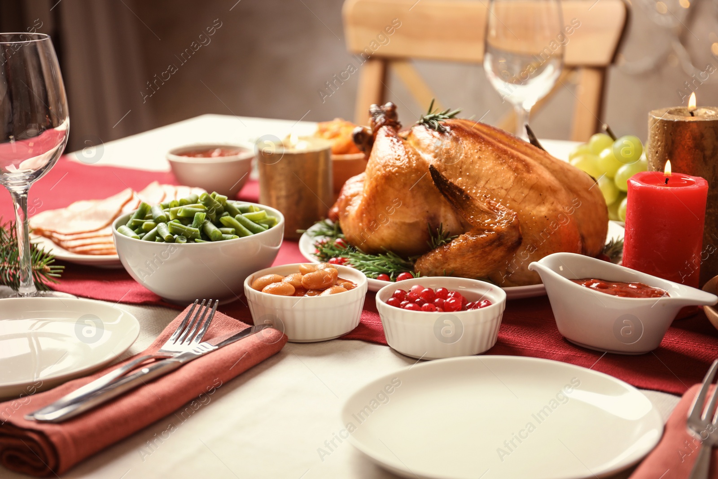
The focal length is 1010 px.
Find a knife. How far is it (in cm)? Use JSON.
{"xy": [131, 380], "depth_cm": 78.4}
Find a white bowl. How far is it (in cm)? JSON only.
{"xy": [198, 262], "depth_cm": 95.2}
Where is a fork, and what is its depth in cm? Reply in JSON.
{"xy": [168, 349], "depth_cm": 84.8}
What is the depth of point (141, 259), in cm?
95.4
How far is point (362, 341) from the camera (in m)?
0.91
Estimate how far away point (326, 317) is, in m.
0.90
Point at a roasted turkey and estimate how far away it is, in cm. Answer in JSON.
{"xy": [467, 200], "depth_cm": 96.2}
